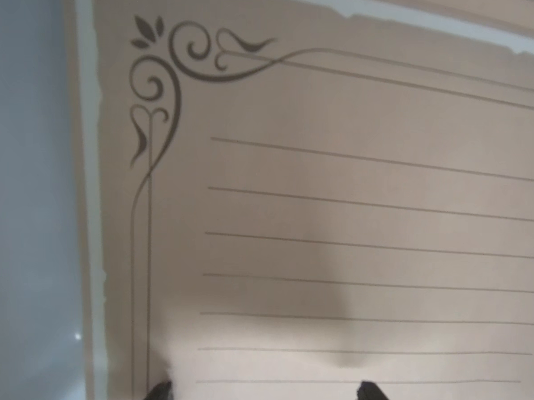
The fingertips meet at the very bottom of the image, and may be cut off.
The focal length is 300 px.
> After a 4 centimetres push forward along its pointing axis, is the end effector still shy of the tan stationery paper at pixel (x=385, y=200)? (Y/N)
N
> how much sideways and how much vertical for the gripper to target the tan stationery paper at pixel (x=385, y=200)
I need it in cm. Positive means left and down.
(-3.6, -5.4)
